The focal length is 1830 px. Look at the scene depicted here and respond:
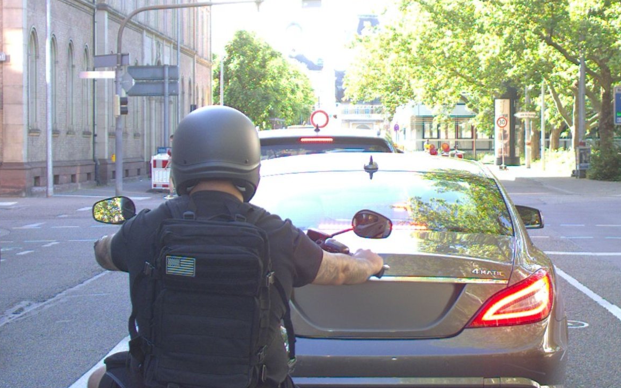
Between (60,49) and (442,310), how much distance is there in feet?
146

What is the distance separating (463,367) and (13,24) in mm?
42020

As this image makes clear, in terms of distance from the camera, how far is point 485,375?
25.7 feet

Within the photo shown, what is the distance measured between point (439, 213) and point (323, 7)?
43.3 meters

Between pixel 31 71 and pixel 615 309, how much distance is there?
3402cm

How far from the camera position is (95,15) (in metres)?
57.7

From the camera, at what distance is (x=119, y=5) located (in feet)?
200

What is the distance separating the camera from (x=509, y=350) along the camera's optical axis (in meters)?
7.93

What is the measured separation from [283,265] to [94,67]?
174 ft

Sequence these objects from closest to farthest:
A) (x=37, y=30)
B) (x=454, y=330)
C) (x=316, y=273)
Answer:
(x=316, y=273) < (x=454, y=330) < (x=37, y=30)

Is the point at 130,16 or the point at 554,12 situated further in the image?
the point at 554,12

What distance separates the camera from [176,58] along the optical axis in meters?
76.3

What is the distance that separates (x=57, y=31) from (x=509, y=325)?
44.4 meters

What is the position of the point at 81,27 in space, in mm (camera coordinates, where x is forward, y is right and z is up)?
(55441, -6886, 5002)

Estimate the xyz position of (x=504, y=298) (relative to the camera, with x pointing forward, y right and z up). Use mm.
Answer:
(7968, 848, -455)

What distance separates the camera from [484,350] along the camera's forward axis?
7888 mm

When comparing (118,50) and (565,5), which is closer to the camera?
(118,50)

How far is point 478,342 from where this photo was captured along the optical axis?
8.00m

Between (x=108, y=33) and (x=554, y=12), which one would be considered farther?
(x=554, y=12)

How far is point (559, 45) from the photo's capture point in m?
76.1

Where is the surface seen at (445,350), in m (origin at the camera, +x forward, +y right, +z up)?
(7.91, 0.59, -0.67)

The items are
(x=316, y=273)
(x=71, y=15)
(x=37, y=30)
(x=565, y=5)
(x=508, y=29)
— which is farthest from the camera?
(x=508, y=29)

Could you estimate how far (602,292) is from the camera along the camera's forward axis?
18286mm
